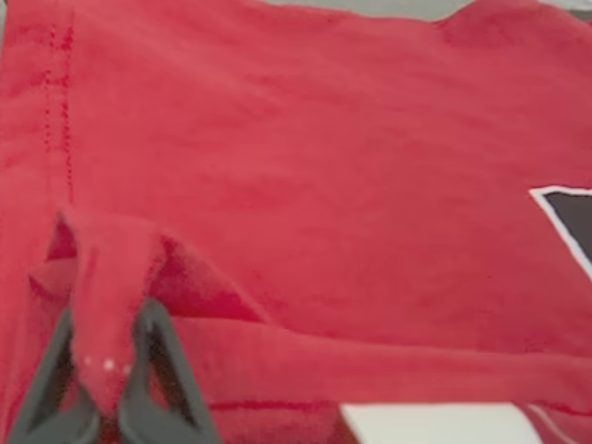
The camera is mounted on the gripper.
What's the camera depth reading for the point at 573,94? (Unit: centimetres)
I'd estimate 27.7 cm.
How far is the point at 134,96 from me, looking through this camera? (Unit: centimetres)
19.7 cm.
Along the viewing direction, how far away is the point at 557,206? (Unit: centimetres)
The depth is 21.6 cm.
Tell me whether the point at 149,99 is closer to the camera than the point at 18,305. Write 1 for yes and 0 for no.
0
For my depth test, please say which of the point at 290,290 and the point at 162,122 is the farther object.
The point at 162,122 is farther.
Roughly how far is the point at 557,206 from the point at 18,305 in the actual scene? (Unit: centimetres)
Somewhere around 14.9 cm.
